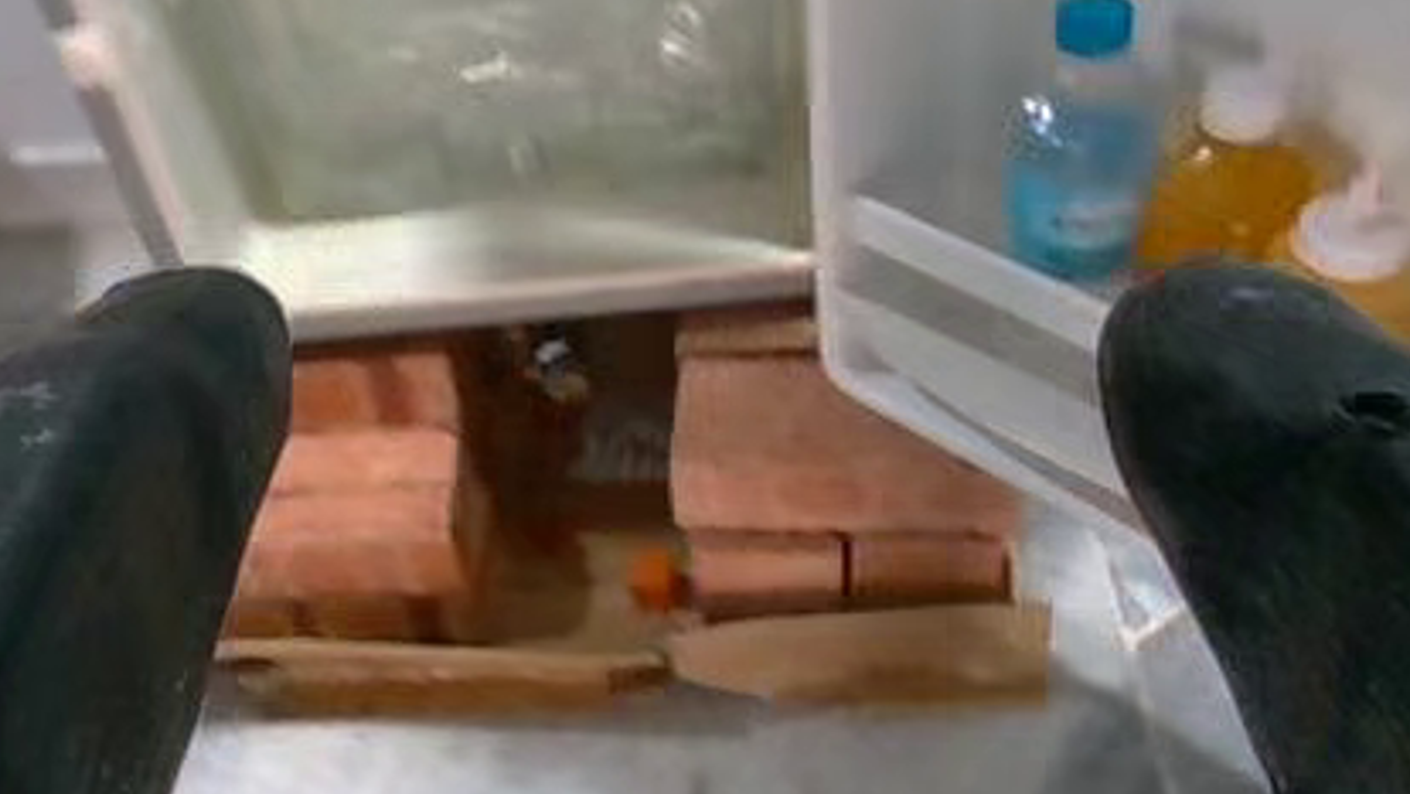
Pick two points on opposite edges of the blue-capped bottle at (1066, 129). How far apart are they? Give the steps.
Physical span ≈ 5.6 cm
Opposite edges: (1018, 120), (1154, 148)
Apparent span = √((1154 - 1018)² + (148 - 120)²) = 139 px
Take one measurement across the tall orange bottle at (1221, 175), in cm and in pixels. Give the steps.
Physical span ≈ 4.9 cm
Opposite edges: (1175, 153), (1294, 211)
Apparent span = √((1294 - 1175)² + (211 - 153)²) = 132 px
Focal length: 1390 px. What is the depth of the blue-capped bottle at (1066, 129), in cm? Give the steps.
Distance = focal length · physical span / apparent span = 1390 · 5.6 / 139 = 56.0 cm
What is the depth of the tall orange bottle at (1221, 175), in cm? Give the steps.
Distance = focal length · physical span / apparent span = 1390 · 4.9 / 132 = 51.6 cm
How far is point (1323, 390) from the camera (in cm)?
7.7
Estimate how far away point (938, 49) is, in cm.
63.7
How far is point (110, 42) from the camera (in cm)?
76.4
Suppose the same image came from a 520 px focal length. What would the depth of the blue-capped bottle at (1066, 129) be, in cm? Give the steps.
Distance = focal length · physical span / apparent span = 520 · 5.6 / 139 = 20.9 cm
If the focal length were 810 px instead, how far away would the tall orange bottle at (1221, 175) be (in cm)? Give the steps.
Distance = focal length · physical span / apparent span = 810 · 4.9 / 132 = 30.1 cm
